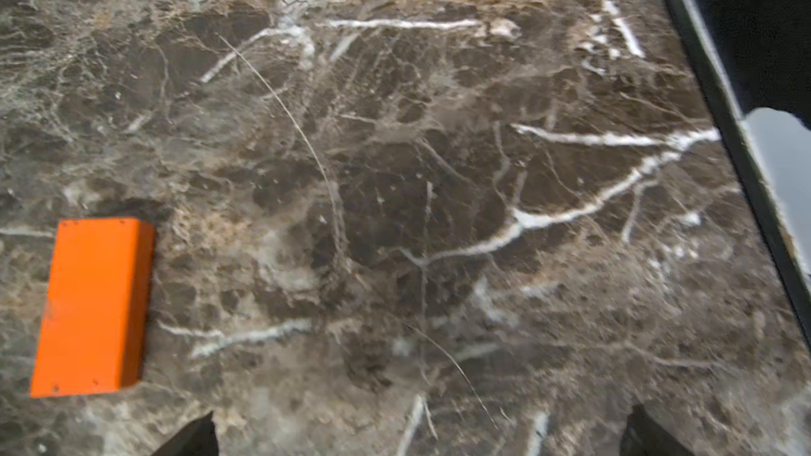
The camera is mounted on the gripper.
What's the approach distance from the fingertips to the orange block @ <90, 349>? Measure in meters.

0.043 m

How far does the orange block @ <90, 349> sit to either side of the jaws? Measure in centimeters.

11.7 cm to the left

